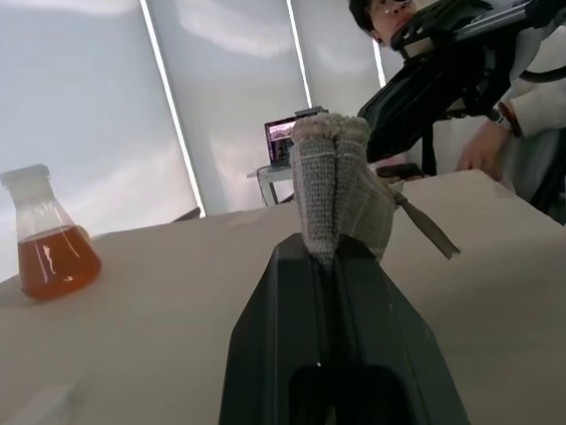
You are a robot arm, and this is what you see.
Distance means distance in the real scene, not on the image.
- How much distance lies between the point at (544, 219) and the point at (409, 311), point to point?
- Best guess: 38 cm.
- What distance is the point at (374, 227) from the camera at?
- About 10 cm.
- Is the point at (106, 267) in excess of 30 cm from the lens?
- Yes.
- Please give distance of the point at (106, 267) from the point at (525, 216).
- I'd say 55 cm.
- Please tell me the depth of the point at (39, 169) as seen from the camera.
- Roughly 49 cm from the viewpoint.
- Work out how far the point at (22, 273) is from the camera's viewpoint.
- Close to 49 cm.
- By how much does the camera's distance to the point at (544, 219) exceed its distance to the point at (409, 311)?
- My estimate is 31 cm.
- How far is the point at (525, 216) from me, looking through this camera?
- The depth is 40 cm.
